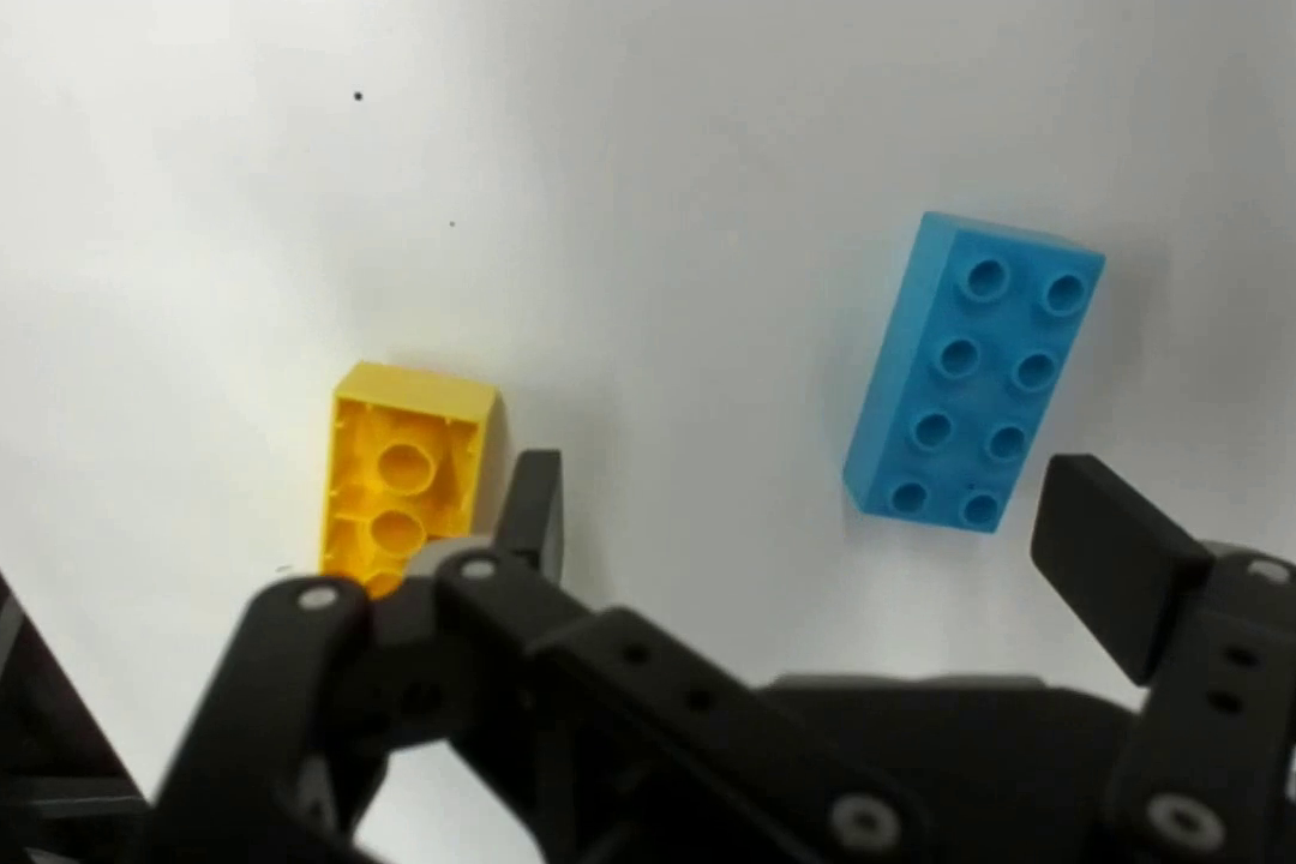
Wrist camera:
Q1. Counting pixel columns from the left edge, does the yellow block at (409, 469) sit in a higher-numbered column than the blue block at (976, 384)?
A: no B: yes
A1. A

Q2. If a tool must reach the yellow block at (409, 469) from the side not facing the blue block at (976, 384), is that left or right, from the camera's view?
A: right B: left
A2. B

